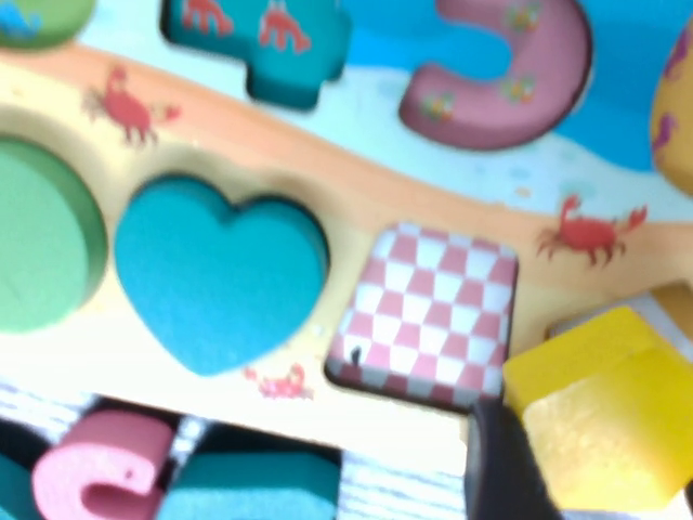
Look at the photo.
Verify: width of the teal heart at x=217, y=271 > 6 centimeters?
Nope.
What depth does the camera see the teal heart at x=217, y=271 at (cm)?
Roughly 10.3 centimeters from the viewpoint.
